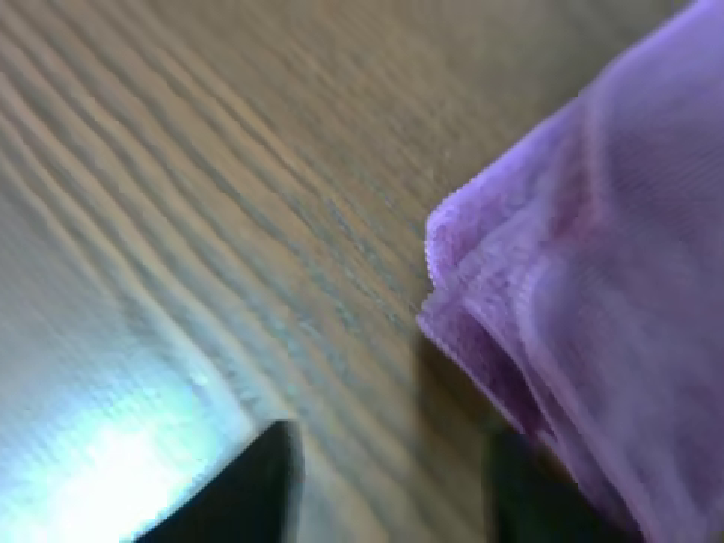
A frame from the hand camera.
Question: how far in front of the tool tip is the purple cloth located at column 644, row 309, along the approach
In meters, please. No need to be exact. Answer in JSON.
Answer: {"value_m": 0.05}

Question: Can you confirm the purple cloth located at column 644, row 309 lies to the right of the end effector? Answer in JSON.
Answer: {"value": true}

